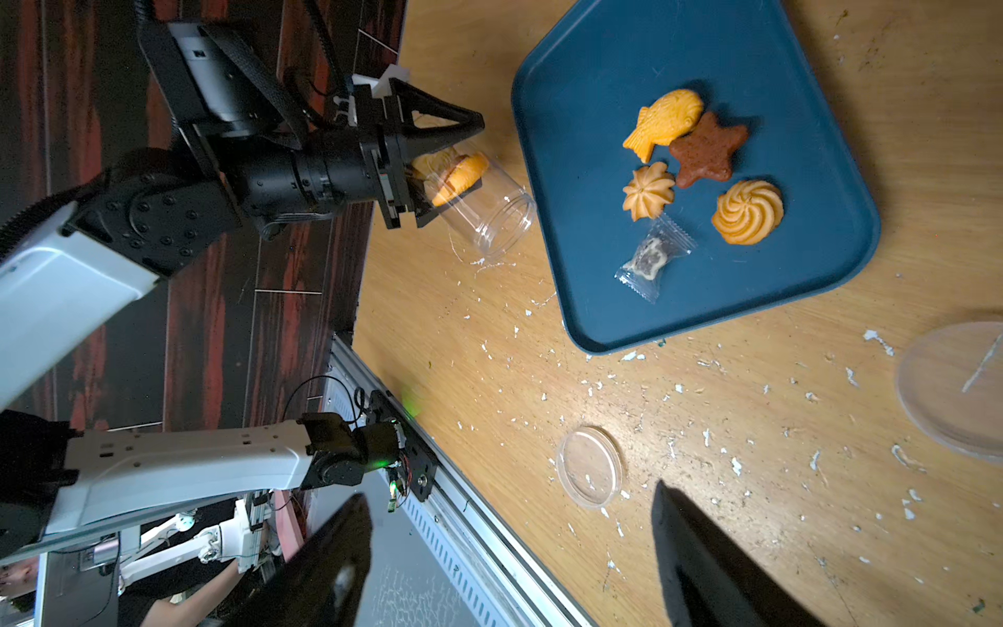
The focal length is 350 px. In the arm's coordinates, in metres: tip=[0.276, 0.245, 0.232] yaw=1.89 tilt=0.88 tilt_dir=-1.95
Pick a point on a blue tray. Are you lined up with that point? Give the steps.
Blue tray: at (621, 50)
Going straight down, the gripper lands at: (718, 400)
Gap right in the picture ≈ -0.066 m
Gap up in the picture ≈ 0.282 m
Picture right, in the arm's axes = (cos(yaw), sin(yaw)) = (cos(1.89), sin(1.89)) = (-0.314, 0.949)
Picture up, in the arm's axes = (-sin(yaw), cos(yaw)) = (-0.949, -0.314)
Move = gap right × picture right + gap up × picture up = -0.066 × (-0.314, 0.949) + 0.282 × (-0.949, -0.314) = (-0.247, -0.151) m
New position = tip + move = (0.276, 0.245) + (-0.247, -0.151) = (0.029, 0.094) m
Distance to move = √((-0.247)² + (-0.151)²) = 0.289 m
Lined up (within 0.02 m)? 0.289 ≥ 0.02, so no
